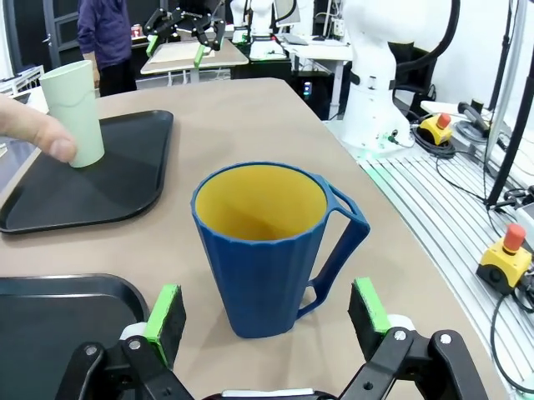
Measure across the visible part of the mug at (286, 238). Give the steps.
Physical span ≈ 9.7 cm
Edges: (210, 265), (361, 212)
Span in the image = √((361 - 210)² + (265 - 212)²) = 160 px
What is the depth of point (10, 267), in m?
0.252
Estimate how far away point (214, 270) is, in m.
0.174
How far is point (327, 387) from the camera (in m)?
0.184
